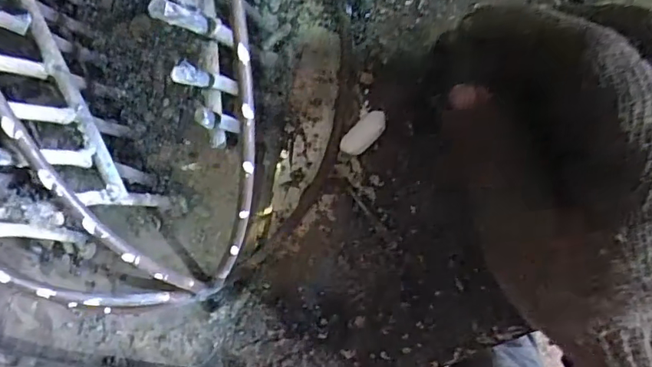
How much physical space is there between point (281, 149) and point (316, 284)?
0.066 m

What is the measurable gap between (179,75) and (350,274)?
118mm

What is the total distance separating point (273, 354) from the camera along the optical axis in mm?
245

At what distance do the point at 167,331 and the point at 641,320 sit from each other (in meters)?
0.198

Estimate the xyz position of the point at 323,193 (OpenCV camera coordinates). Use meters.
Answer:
(-0.001, 0.005, 0.248)

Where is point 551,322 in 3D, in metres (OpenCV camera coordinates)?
(0.077, 0.047, 0.180)

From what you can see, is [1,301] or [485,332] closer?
[485,332]

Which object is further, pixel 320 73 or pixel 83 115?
pixel 320 73

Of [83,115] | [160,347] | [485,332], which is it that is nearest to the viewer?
[83,115]

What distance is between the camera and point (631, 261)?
0.511 ft

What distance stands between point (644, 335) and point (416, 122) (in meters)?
0.120

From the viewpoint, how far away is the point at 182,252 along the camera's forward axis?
25.6cm

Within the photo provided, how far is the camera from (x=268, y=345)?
246mm

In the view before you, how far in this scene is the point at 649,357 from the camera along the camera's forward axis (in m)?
0.167

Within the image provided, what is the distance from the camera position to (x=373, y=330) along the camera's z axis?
236 mm

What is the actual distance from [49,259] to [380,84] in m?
0.185

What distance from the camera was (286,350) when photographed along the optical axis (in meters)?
0.244

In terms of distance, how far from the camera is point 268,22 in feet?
0.828

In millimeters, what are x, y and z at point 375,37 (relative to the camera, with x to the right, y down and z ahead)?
(23, -68, 246)

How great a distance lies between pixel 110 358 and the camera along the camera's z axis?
257mm

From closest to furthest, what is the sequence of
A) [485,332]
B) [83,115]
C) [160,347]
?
[83,115]
[485,332]
[160,347]

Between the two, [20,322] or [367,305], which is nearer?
[367,305]

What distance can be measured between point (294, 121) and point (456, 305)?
112 millimetres
